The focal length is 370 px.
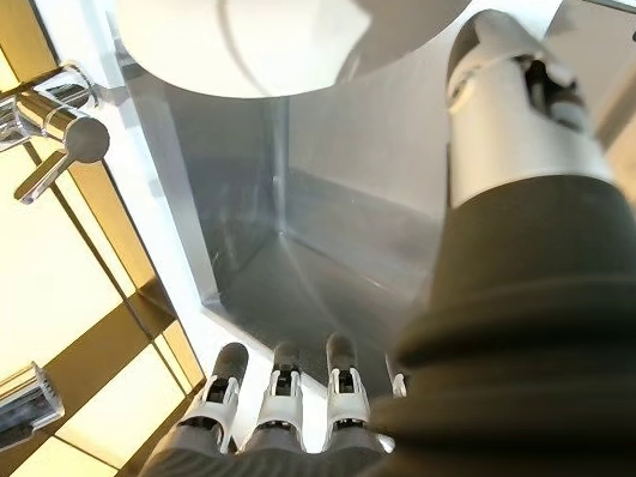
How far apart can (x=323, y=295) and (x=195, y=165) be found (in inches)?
12.25

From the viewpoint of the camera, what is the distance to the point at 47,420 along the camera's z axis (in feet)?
0.665

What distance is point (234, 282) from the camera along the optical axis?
62.4cm

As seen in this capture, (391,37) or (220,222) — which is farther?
(220,222)

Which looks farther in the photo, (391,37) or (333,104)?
(333,104)

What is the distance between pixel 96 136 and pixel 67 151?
2.7 cm

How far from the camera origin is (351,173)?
0.575 metres

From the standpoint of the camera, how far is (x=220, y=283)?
1.974 feet

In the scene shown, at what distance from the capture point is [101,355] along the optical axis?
626mm

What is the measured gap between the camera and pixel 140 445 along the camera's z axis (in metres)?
0.880

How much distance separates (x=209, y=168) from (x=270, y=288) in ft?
0.786

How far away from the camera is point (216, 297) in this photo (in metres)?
0.592

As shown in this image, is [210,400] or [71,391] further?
[71,391]

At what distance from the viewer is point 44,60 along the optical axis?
353 millimetres

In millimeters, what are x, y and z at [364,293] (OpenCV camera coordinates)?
(83, 98, 648)

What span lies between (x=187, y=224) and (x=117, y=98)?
180mm

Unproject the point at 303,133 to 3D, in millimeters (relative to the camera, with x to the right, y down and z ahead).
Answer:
(-23, -159, 569)

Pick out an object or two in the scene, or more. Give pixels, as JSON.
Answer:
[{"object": "white plate", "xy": [259, 25]}]
